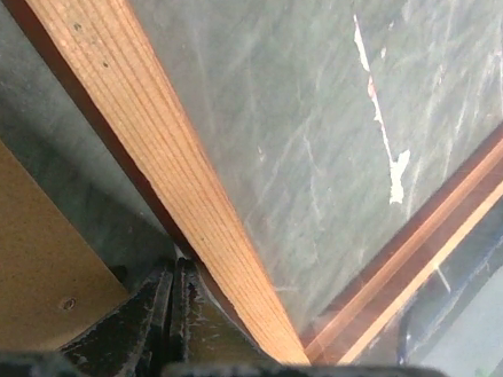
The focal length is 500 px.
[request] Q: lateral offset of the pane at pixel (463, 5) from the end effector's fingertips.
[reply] Right: 107 millimetres
